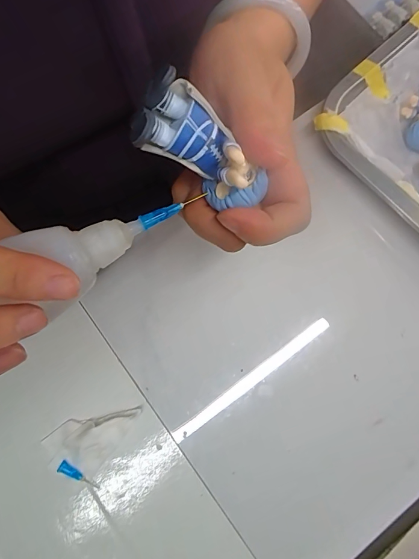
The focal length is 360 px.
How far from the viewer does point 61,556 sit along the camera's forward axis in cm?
32.5

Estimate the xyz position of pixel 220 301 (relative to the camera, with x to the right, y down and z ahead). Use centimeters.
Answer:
(0.8, 1.7, 27.2)

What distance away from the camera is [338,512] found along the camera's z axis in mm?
233

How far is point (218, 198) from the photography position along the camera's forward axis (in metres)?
0.15

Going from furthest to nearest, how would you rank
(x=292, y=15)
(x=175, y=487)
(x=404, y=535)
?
(x=175, y=487)
(x=404, y=535)
(x=292, y=15)

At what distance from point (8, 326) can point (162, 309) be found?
5.91 inches

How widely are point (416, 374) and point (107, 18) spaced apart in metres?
0.28

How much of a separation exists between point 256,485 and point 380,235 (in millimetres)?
197

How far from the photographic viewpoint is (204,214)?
0.522 feet

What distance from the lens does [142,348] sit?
0.26 meters

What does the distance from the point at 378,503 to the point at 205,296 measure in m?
0.18

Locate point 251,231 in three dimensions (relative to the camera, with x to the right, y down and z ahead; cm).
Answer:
(1.7, -2.0, 15.0)

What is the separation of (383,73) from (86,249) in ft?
0.92

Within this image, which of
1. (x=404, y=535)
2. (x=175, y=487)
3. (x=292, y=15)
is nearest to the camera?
(x=292, y=15)

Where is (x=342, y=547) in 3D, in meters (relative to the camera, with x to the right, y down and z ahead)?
(0.083, 0.167, 0.225)

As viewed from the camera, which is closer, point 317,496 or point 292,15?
point 292,15

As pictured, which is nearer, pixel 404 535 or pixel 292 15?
pixel 292 15

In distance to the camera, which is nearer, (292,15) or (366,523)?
(292,15)

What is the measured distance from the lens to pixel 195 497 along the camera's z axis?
1.523 feet

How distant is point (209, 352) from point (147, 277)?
71 mm

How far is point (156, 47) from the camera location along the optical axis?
18.4 cm

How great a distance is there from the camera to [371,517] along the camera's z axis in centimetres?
23.1

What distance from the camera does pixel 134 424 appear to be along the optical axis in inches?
9.62
